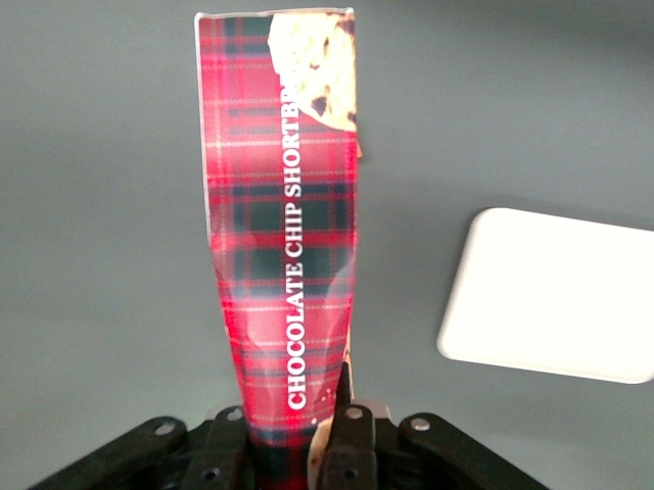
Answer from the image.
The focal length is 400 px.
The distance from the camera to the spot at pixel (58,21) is 0.486 m.
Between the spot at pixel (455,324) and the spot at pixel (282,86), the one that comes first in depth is the spot at pixel (282,86).
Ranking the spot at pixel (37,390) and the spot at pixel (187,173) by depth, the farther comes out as the spot at pixel (37,390).
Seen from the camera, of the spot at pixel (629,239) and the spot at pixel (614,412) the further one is the spot at pixel (614,412).
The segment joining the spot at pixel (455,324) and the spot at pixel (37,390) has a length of 0.663 m.
